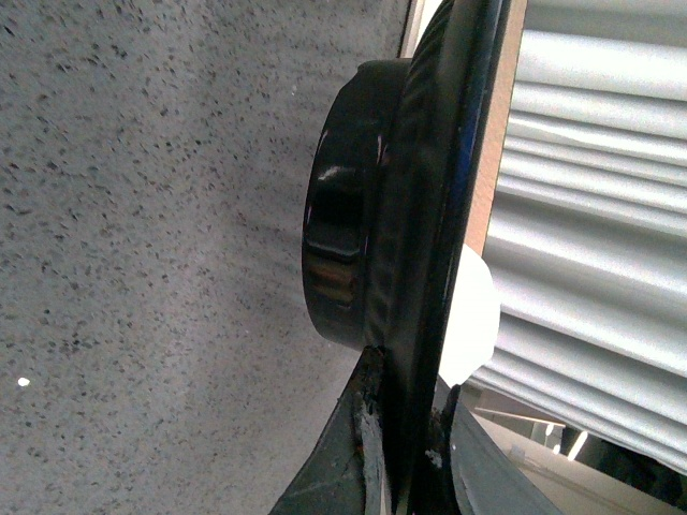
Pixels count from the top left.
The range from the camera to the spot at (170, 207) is sixteen centimetres.
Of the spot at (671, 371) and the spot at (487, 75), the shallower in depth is the spot at (487, 75).
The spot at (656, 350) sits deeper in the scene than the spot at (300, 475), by fifty-one centimetres.
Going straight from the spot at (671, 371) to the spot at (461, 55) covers sixty-eight centimetres.
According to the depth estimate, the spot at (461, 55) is six centimetres from the camera.
